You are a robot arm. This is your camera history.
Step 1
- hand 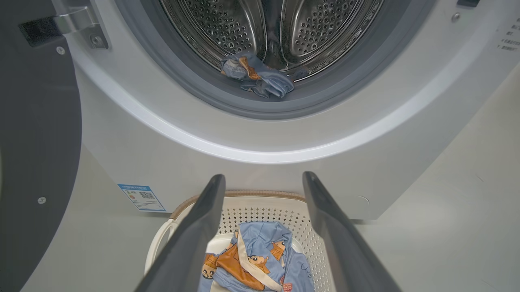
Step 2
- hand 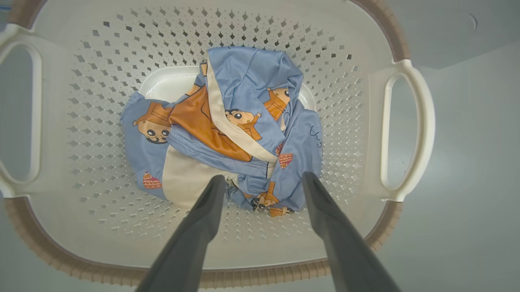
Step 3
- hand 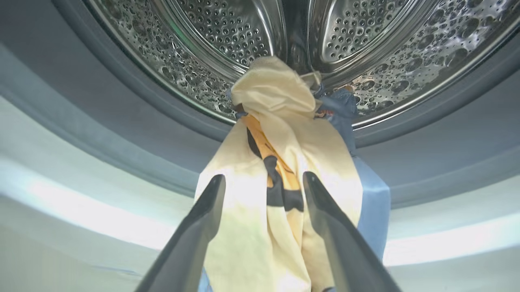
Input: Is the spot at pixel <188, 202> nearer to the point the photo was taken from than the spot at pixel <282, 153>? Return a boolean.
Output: False
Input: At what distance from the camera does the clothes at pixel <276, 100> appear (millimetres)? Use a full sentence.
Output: The clothes at pixel <276, 100> sit 180 millimetres from the camera.
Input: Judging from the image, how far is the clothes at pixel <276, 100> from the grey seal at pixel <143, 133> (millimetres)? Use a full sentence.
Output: The grey seal at pixel <143, 133> lies at a distance from the clothes at pixel <276, 100> of about 111 millimetres.
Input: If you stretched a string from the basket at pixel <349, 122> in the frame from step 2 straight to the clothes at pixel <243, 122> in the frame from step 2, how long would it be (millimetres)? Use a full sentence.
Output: From the basket at pixel <349, 122> in the frame from step 2 to the clothes at pixel <243, 122> in the frame from step 2 it is 116 millimetres.
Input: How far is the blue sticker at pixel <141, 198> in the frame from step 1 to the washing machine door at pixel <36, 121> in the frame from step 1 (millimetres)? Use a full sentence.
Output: A straight line from the blue sticker at pixel <141, 198> in the frame from step 1 to the washing machine door at pixel <36, 121> in the frame from step 1 would be 286 millimetres long.
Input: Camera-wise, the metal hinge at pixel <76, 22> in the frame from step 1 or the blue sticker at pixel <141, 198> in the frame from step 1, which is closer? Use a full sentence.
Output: Of the metal hinge at pixel <76, 22> in the frame from step 1 and the blue sticker at pixel <141, 198> in the frame from step 1, the camera is closer to the metal hinge.
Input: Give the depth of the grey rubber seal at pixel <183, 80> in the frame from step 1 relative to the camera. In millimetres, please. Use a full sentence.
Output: In camera coordinates, the grey rubber seal at pixel <183, 80> in the frame from step 1 has a depth of 254 millimetres.
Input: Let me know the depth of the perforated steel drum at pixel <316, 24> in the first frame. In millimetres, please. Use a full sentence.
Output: The depth of the perforated steel drum at pixel <316, 24> in the first frame is 470 millimetres.
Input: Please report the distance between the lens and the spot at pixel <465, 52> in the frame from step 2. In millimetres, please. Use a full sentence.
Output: Along the camera's viewing axis, the spot at pixel <465, 52> in the frame from step 2 is 226 millimetres out.
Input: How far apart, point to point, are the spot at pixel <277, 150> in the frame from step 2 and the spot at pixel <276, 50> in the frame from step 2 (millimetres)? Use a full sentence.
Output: Going straight from the spot at pixel <277, 150> in the frame from step 2 to the spot at pixel <276, 50> in the frame from step 2 covers 115 millimetres.
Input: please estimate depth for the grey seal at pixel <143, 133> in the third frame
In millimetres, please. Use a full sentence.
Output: The grey seal at pixel <143, 133> in the third frame is at a depth of 124 millimetres.
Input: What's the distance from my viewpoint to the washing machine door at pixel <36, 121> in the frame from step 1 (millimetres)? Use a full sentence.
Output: As far as I can tell, the washing machine door at pixel <36, 121> in the frame from step 1 is 169 millimetres from the camera.
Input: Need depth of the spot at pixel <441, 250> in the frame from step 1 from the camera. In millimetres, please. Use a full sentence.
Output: Along the camera's viewing axis, the spot at pixel <441, 250> in the frame from step 1 is 449 millimetres out.
